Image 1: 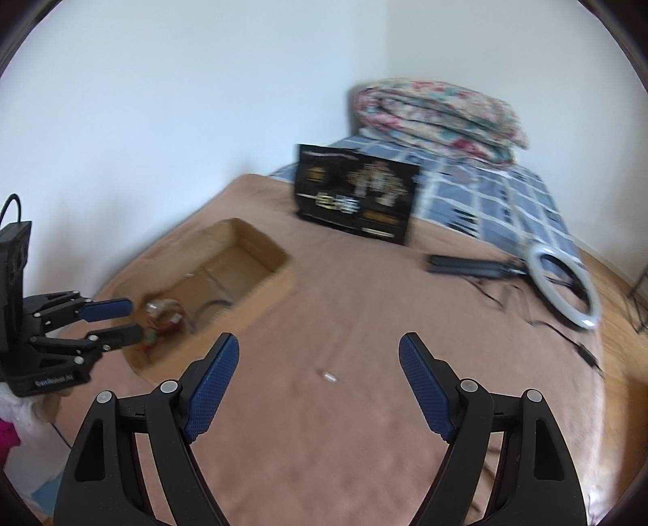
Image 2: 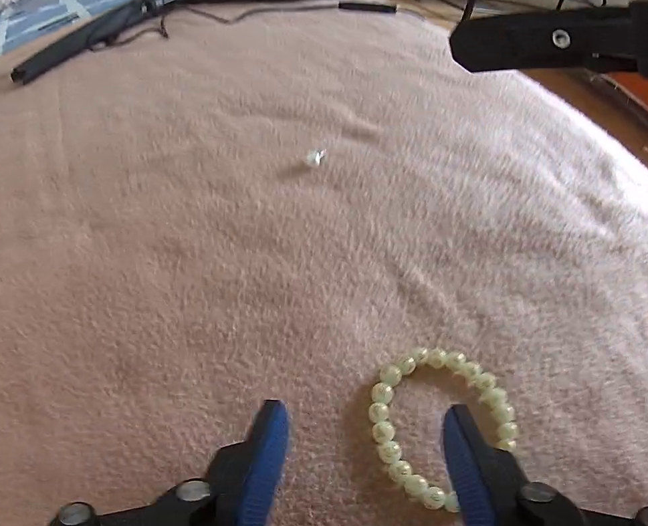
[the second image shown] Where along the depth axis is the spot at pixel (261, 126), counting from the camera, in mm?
237 millimeters

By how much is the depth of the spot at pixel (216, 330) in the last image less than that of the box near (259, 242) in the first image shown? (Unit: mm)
230 millimeters

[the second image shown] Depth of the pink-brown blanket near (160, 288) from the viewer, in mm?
160 millimeters

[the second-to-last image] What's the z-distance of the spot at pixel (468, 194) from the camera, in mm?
633 millimeters

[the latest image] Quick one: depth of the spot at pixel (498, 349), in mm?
156 millimeters

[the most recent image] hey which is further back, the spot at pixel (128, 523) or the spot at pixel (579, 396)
the spot at pixel (579, 396)

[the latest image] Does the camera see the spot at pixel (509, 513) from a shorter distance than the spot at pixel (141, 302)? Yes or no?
yes

